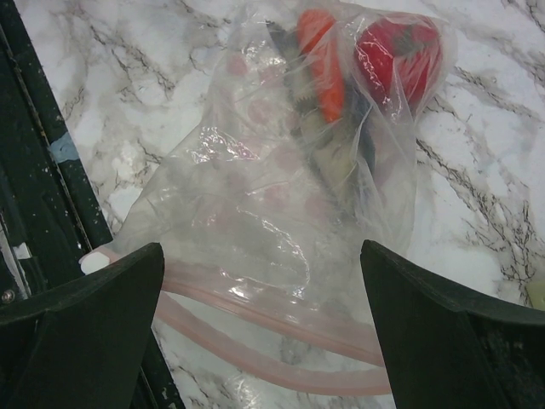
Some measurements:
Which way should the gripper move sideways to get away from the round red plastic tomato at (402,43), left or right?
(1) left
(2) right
1

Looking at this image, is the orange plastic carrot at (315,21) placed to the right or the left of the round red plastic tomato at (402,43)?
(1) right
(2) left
2

